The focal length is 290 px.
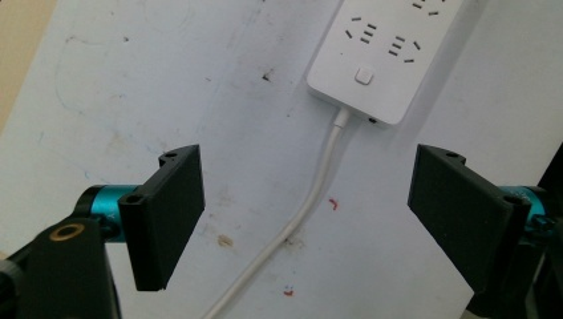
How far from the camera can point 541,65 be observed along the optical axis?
0.25m

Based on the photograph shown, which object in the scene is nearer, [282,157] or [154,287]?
[154,287]

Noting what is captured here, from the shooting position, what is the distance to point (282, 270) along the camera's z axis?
27.7 centimetres

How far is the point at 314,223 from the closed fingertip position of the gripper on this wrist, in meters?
0.17

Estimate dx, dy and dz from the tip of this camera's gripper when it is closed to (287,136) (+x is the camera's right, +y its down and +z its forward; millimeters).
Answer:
(-4, -30, 162)

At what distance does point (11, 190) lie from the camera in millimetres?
318

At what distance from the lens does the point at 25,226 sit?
1.034 ft

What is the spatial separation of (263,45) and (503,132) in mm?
231

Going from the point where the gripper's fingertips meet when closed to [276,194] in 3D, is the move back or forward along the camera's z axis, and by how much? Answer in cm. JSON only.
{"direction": "forward", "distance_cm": 16.4}

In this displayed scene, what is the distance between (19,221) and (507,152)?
1.636 feet

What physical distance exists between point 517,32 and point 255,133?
0.25 metres

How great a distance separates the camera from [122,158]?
29.9 centimetres

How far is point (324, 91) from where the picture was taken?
242 millimetres

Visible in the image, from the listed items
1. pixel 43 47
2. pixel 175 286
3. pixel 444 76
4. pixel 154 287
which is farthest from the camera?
pixel 43 47

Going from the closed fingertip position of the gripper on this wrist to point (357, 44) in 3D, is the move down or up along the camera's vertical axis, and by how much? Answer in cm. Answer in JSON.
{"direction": "up", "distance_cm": 10.3}

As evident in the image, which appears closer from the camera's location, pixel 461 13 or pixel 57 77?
pixel 461 13

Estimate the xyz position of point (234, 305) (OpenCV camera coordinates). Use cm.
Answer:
(-4.7, 14.4, 28.4)

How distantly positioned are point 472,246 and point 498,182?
0.730 feet

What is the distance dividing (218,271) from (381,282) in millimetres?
157

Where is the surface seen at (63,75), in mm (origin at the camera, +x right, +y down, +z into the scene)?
(-236, -91, 309)

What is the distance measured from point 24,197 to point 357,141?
1.188 feet

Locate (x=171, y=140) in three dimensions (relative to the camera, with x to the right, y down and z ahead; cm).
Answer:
(-11.1, -2.0, 29.2)

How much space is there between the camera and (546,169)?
9.92 inches

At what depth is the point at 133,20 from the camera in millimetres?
297

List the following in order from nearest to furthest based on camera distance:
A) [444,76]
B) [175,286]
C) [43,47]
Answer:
[444,76] → [175,286] → [43,47]

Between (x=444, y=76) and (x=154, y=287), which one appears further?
(x=444, y=76)

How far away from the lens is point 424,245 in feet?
0.85
